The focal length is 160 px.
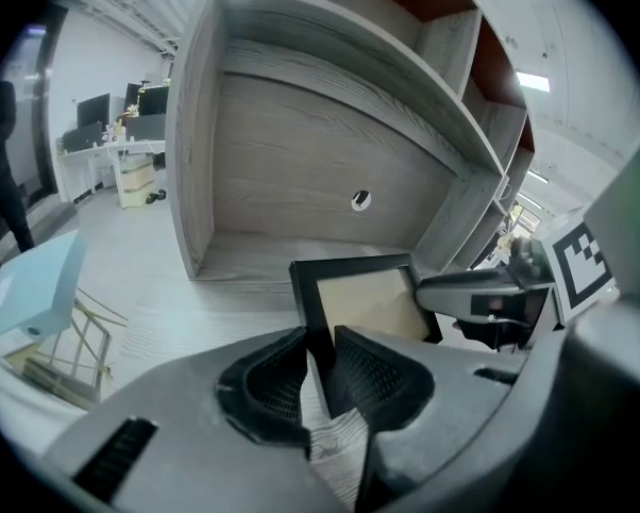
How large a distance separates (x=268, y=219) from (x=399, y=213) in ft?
1.13

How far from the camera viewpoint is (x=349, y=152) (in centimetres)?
27.2

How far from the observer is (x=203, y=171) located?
0.18 m

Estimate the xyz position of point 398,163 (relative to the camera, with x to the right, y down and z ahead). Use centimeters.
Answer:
(17.9, -21.0, 31.2)

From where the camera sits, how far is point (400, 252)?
47.0 centimetres

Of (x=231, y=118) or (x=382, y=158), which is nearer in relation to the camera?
(x=231, y=118)

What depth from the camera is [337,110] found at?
213 mm

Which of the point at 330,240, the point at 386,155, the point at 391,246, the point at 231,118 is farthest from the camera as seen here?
the point at 391,246

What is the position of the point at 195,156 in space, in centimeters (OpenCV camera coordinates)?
(-15.1, -11.8, 14.3)

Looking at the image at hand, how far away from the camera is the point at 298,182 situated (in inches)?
11.30

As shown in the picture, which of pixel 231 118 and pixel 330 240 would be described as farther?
pixel 330 240

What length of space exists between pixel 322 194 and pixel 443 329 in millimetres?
380

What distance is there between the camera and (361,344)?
89 millimetres

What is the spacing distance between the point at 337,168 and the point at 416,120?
198 millimetres

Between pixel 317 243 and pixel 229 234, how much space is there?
0.635 ft

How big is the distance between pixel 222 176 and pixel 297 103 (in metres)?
0.17

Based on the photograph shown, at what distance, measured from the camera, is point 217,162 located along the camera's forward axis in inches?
8.54

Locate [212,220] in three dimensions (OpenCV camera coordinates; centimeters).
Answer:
(-20.6, -6.7, 26.8)

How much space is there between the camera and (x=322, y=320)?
124 millimetres

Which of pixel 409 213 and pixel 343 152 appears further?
pixel 409 213

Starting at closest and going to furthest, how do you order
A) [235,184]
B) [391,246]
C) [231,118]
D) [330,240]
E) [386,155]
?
[231,118], [235,184], [386,155], [330,240], [391,246]

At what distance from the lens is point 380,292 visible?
15.4 centimetres

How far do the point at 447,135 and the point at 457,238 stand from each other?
287 mm
